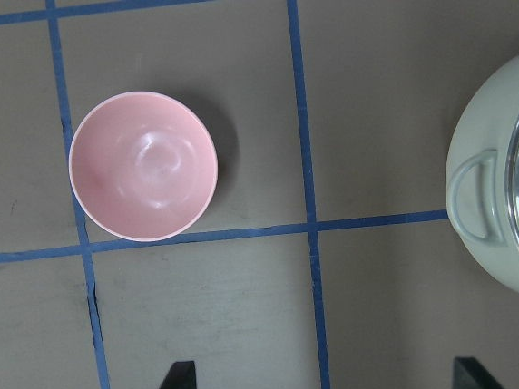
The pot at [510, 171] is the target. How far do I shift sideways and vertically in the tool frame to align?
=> right by 144 millimetres / up by 76 millimetres
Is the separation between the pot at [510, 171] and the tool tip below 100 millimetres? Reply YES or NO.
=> NO
